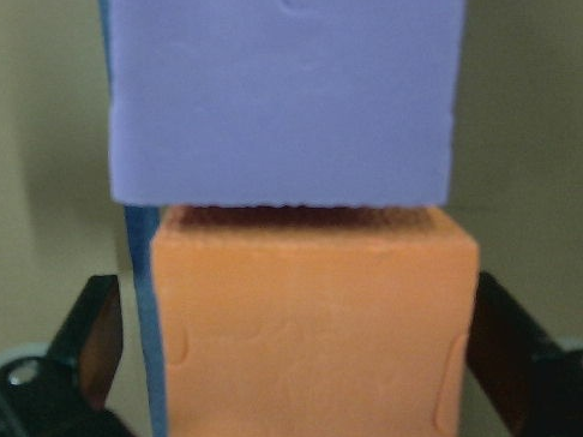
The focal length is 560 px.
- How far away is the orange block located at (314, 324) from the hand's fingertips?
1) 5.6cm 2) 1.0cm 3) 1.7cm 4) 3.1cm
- 1
